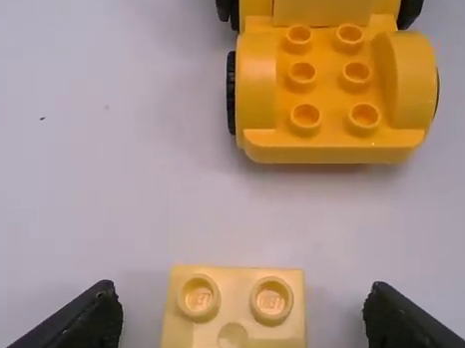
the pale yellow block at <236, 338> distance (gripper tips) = 0.5 inches
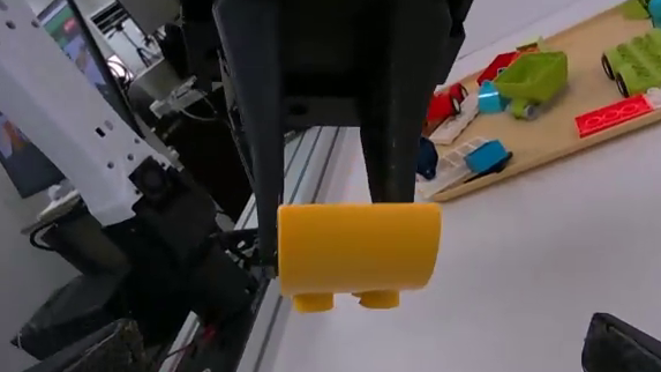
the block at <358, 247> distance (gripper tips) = 0.9 inches
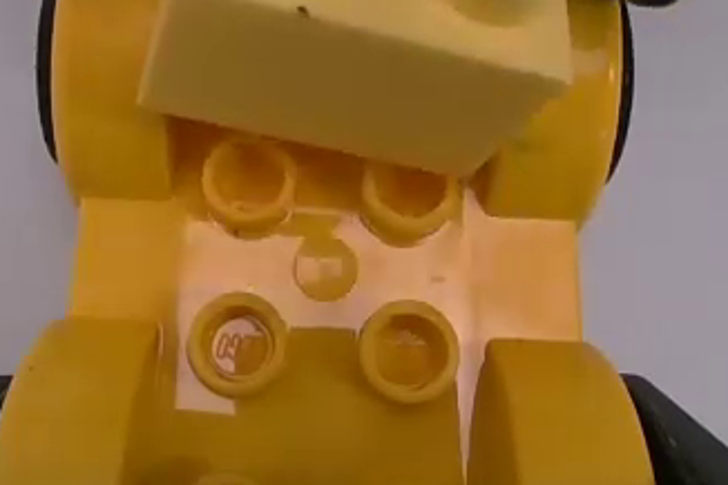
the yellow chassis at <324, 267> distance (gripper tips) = 0.8 inches
